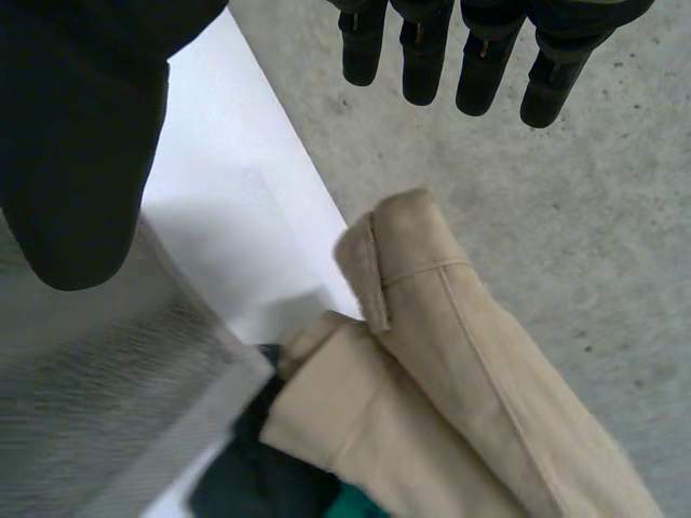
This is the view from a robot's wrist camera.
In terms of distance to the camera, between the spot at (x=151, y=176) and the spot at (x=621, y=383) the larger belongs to the spot at (x=621, y=383).
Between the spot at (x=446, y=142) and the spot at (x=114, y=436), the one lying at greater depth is the spot at (x=446, y=142).
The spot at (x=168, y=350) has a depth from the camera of 8.6 in.
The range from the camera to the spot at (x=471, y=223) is 21.7 in.
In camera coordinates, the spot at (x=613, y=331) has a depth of 21.0 in.
